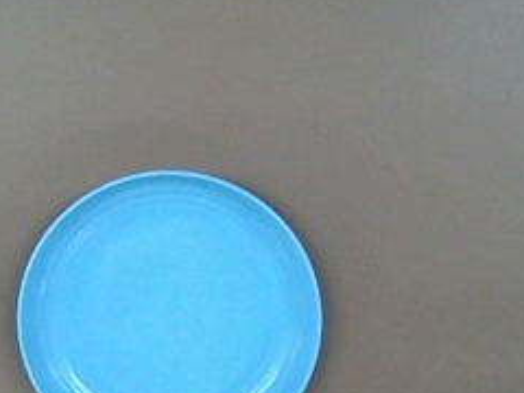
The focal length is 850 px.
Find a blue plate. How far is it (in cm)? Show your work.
Position in the image: (169, 319)
Opposite edges: (16, 319), (324, 319)
Apparent size = 324 - 16 = 308 px
Actual size: about 20.0 cm
Distance = focal length * actual size / apparent size = 850 * 20.0 / 308 = 55.2 cm
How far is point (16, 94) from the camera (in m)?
0.550
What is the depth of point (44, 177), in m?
0.558
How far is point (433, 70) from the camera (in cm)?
54.7
